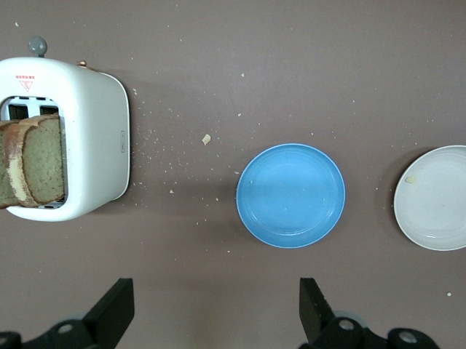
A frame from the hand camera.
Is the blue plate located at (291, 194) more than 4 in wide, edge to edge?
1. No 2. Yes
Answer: 2
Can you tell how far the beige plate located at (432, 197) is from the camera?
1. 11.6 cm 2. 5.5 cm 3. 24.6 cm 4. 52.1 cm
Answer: 4
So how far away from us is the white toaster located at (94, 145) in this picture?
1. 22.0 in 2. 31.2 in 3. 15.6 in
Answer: 3
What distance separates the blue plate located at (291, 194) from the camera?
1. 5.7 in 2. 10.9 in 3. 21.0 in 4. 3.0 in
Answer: 3
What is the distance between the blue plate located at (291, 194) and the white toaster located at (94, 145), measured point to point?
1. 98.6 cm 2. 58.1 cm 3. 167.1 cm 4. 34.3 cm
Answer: 4
